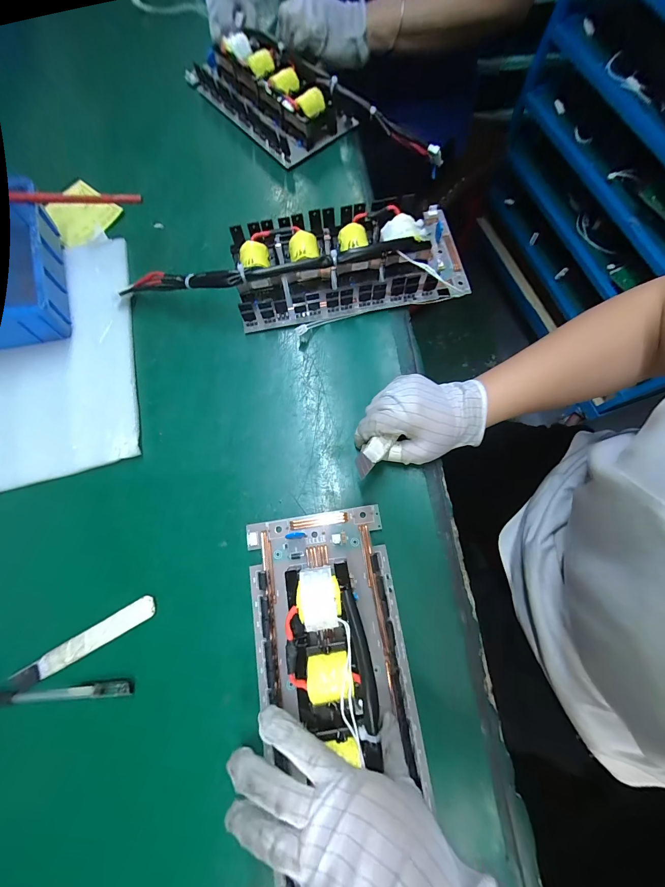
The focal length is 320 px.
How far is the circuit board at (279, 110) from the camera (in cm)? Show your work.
Edge pixels: (214, 46), (327, 146)
Real size ~ 22.9 cm
Size in the image = sqrt((327 - 214)**2 + (146 - 46)**2) = 151 px
Depth = focal length * real size / size in the image = 320 * 22.9 / 151 = 48.5 cm
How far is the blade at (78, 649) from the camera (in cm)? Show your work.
Edge pixels: (3, 690), (155, 602)
Real size ~ 16.9 cm
Size in the image = sqrt((155 - 3)**2 + (690 - 602)**2) = 176 px
Depth = focal length * real size / size in the image = 320 * 16.9 / 176 = 30.7 cm
